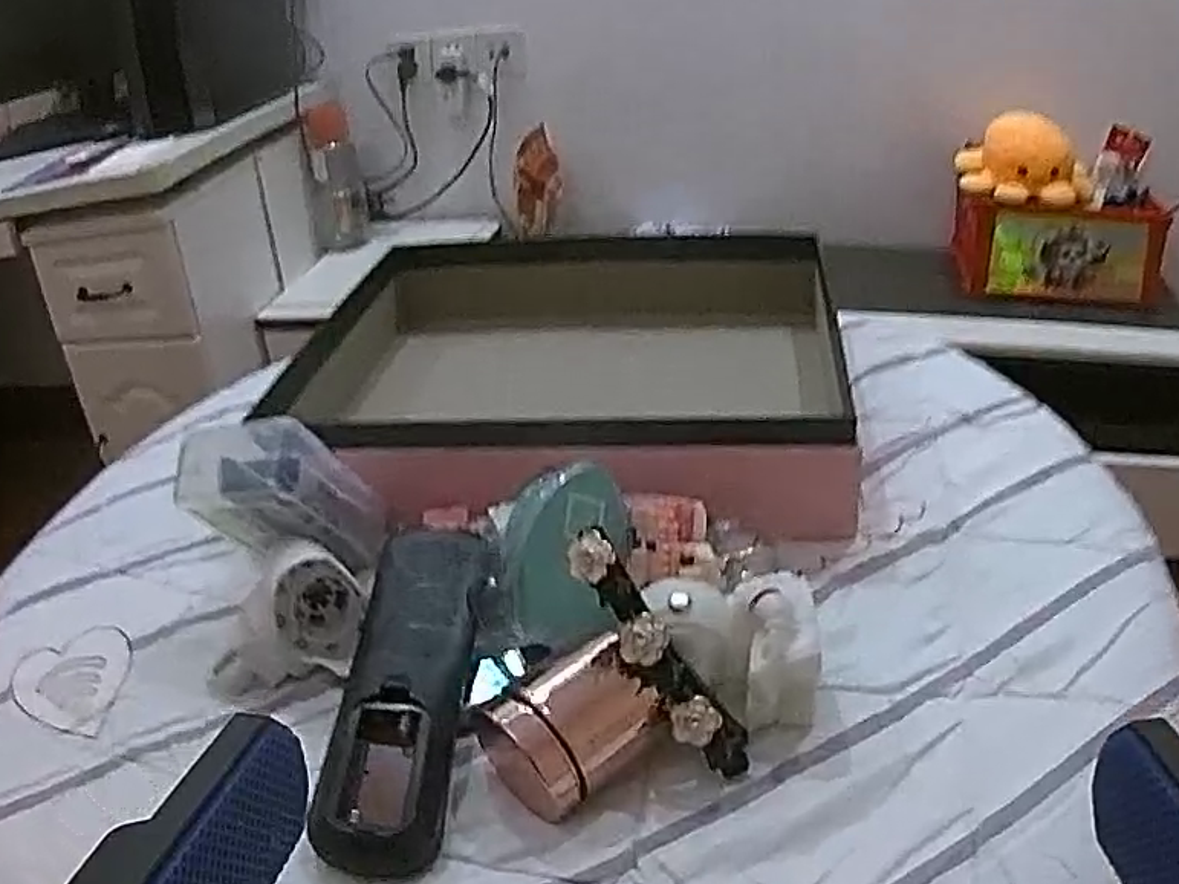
How broad is the rose-gold cylinder at pixel 571,727? I need it in centimeters. No need to be exact. Use a full sentence. Answer: The estimated width of the rose-gold cylinder at pixel 571,727 is 6 cm.
I want to know how far the black remote at pixel 392,748 is from the rose-gold cylinder at pixel 571,727. I need it in centimeters. No need to be exact. Use a full sentence. Answer: From the black remote at pixel 392,748 to the rose-gold cylinder at pixel 571,727 it is 6 cm.
What's the distance to the black remote at pixel 392,748 from the camera position? I need it in centimeters. No need to be exact. Use a full sentence. Answer: The range from the camera to the black remote at pixel 392,748 is 29 cm.
